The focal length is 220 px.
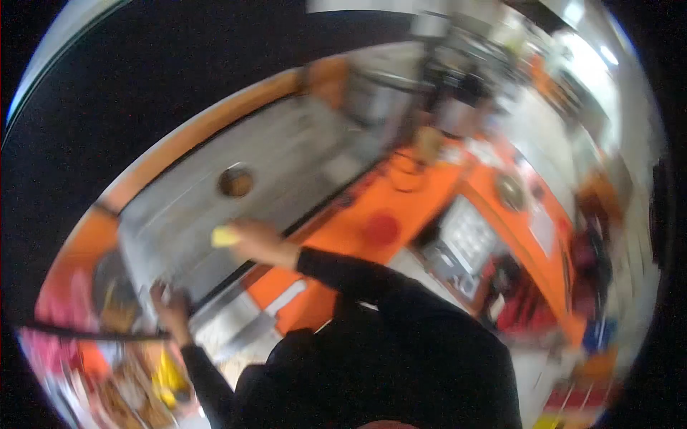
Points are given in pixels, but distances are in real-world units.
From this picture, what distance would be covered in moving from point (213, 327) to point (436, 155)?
999mm

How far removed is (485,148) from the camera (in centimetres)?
87.8

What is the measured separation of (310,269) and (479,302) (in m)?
1.687

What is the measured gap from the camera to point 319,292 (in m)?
0.588

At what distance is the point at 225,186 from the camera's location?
568mm

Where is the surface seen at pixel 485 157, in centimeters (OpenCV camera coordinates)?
(76.8, -27.4, 85.8)

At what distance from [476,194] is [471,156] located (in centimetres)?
18.7

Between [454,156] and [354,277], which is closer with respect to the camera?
[354,277]

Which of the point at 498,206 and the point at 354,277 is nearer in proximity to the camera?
the point at 354,277

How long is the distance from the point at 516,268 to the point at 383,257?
118.8cm

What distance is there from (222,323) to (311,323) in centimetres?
25.7

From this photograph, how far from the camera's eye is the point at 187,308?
0.409 metres

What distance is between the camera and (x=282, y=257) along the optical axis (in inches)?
19.57

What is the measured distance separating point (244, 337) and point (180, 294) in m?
0.216

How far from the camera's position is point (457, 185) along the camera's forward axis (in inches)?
31.97

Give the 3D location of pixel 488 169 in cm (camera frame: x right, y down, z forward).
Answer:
(76.2, -21.1, 84.2)

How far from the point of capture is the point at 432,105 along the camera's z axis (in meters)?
0.792

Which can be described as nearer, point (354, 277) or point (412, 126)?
point (354, 277)

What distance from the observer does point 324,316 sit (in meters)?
0.573

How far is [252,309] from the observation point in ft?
1.777

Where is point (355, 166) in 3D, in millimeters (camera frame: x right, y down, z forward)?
(84, -150, 690)
